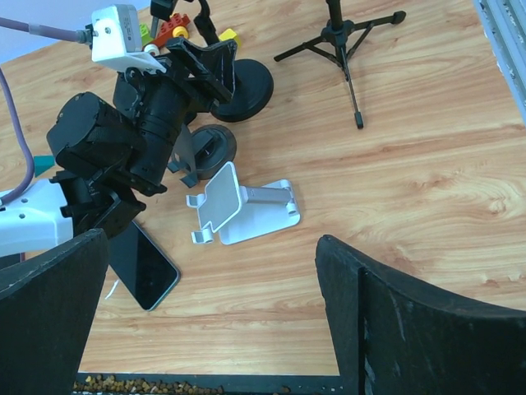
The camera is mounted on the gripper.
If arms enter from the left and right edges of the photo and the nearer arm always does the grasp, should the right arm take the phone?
no
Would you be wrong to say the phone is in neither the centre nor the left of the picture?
yes
